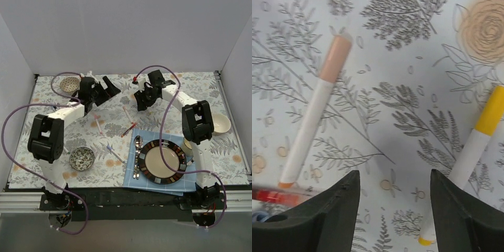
Does the TCP fall short of the pink-capped white pen seen at (317,113) after 7 centimeters along its heading?
Options: Yes | No
Answer: No
Should the end effector go left or right so it's aligned with the red pen seen at (260,193)?
Options: right | left
Answer: left
how far sideways is the yellow-capped white pen seen at (474,149) from the tool tip
Options: right by 5.4 centimeters | left by 5.4 centimeters
Answer: right by 5.4 centimeters
Report the distance the red pen seen at (260,193) lies ahead of the fingertips along the gripper's heading.
Answer: 1.0 centimeters
